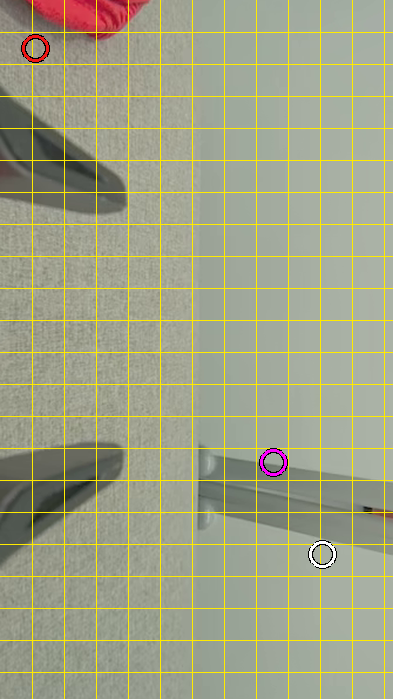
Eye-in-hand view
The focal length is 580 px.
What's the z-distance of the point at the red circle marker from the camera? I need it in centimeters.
25.7 cm
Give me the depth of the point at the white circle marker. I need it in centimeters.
69.1 cm
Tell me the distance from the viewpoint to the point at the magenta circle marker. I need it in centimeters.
71.2 cm
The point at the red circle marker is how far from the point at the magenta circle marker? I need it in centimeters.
56.0 cm
